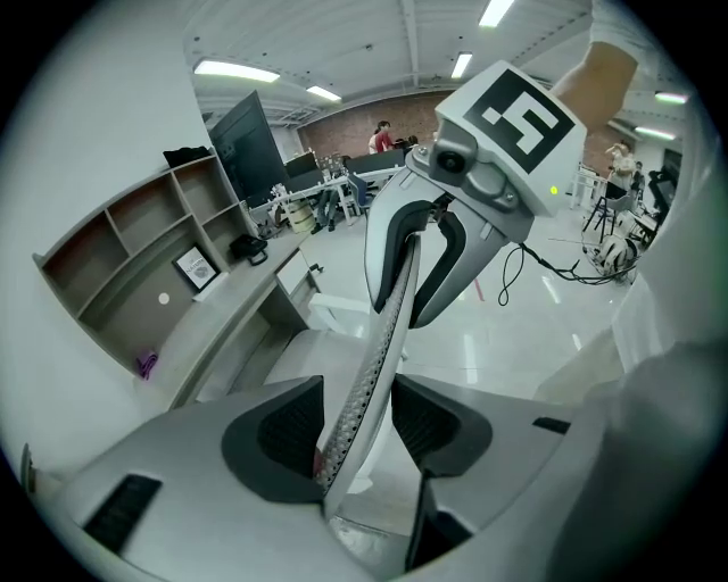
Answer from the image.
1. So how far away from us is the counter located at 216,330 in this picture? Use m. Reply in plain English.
I'd estimate 0.44 m.
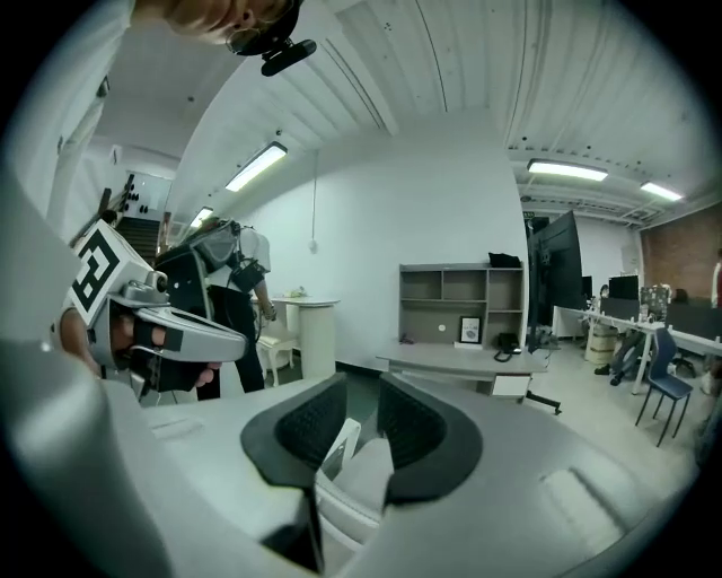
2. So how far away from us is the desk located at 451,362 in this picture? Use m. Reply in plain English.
I'd estimate 0.87 m.
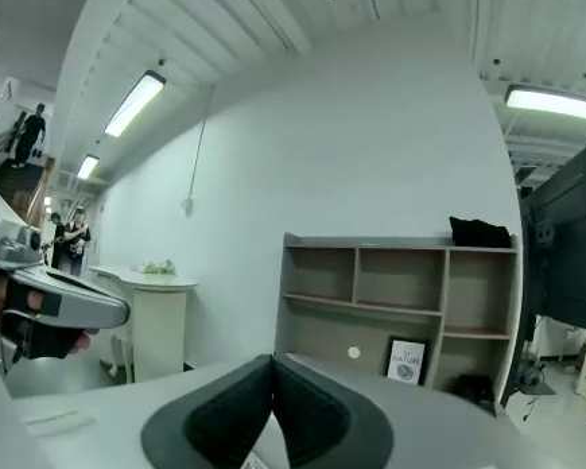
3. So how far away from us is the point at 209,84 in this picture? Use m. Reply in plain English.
I'd estimate 1.78 m.
